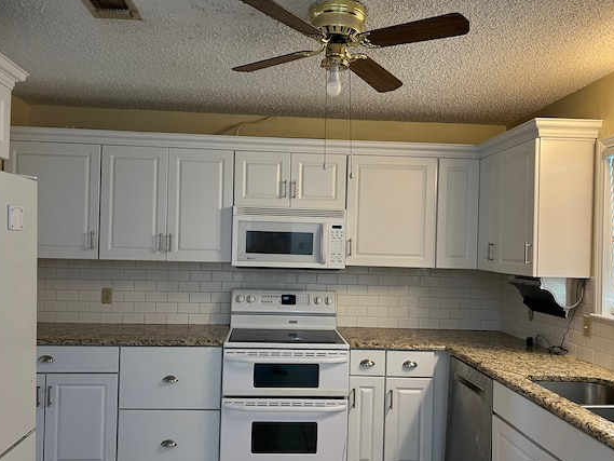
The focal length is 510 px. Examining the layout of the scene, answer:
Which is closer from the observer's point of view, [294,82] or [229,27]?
[229,27]

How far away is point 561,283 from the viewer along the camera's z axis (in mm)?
2723

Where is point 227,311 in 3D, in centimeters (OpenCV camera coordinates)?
(-55, 56, 352)

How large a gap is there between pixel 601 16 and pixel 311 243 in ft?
6.22

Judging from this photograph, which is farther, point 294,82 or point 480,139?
point 480,139

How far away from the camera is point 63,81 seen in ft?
9.59

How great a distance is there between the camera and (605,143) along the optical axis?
259 cm

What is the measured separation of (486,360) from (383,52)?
1620 mm

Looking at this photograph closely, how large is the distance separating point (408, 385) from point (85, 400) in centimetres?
187

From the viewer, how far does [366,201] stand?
3338mm

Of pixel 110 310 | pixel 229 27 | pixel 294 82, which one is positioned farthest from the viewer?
pixel 110 310

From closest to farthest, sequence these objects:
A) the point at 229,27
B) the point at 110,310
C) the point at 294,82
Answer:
the point at 229,27 → the point at 294,82 → the point at 110,310

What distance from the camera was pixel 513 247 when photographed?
2.88m

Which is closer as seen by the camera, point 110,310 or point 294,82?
point 294,82

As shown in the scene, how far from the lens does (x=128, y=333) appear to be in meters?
3.11

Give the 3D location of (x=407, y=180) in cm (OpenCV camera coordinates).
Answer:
(65, -32, 336)

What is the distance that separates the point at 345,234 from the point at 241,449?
4.67 feet

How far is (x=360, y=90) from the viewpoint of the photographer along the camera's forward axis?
294cm

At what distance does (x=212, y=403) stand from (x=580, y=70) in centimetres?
262

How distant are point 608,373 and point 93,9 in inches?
108

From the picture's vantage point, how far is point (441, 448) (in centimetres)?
304

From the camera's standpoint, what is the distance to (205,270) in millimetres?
3513

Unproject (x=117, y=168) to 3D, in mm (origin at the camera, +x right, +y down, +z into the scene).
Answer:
(-1187, -384, 3198)
